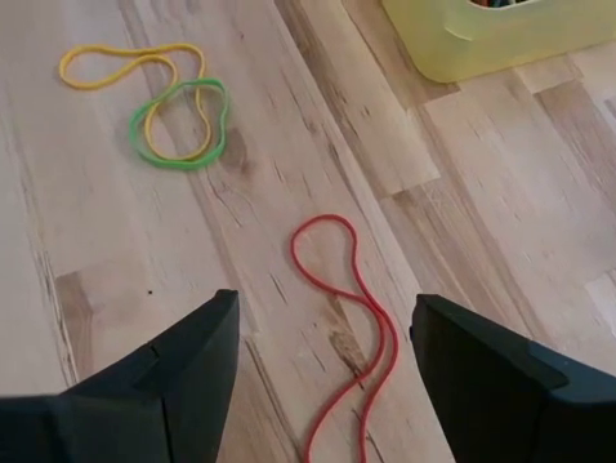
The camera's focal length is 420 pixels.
[INFO] fingertip plane to the yellow bin seen at [468, 39]: 15 centimeters
[INFO] gripper-frame in-plane fingertip move to the yellow bin seen at [468, 39]: Right: 8 centimeters; up: 7 centimeters
